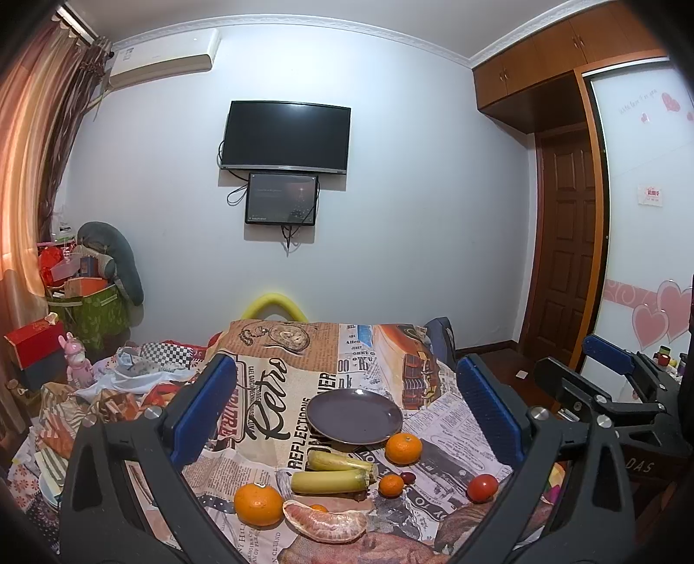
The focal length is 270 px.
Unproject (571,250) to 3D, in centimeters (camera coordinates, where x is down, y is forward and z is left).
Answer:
(-22.1, 153.5, -174.4)

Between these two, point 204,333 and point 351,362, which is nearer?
point 351,362

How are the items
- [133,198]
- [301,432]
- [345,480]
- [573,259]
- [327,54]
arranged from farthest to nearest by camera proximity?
[573,259] → [327,54] → [133,198] → [301,432] → [345,480]

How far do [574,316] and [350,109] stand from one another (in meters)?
2.169

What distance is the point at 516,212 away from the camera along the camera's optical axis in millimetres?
1890

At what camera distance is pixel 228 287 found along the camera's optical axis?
1.470 metres

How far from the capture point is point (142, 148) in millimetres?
1158

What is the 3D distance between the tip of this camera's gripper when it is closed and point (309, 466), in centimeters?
33.8

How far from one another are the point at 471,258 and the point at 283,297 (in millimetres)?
1363

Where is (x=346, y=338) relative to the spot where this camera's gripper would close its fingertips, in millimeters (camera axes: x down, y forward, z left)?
(157, 719, 4)

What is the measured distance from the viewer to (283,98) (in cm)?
132.9

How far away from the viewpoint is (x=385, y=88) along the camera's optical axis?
1455 mm

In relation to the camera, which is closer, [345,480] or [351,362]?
[345,480]

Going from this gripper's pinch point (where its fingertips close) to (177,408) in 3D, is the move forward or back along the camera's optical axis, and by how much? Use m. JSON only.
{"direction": "back", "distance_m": 0.060}

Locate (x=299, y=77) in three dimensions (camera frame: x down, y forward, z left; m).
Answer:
(-1.284, 1.318, 0.309)

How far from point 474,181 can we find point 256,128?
153.8cm

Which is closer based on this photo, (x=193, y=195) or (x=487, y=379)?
(x=487, y=379)

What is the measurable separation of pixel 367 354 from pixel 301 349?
0.632 ft

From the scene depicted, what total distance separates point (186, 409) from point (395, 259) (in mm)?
1670

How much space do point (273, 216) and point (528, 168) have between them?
2.201 metres

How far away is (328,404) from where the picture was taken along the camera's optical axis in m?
0.523

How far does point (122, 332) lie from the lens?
4.055ft

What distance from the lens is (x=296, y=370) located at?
25.82 inches

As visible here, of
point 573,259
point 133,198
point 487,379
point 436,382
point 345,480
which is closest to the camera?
point 487,379

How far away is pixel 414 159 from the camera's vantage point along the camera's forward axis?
1600 millimetres

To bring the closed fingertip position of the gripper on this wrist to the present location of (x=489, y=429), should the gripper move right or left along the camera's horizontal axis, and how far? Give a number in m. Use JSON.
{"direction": "right", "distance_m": 0.055}

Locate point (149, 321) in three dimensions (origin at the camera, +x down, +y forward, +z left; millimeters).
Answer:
(271, 1364, 1280)
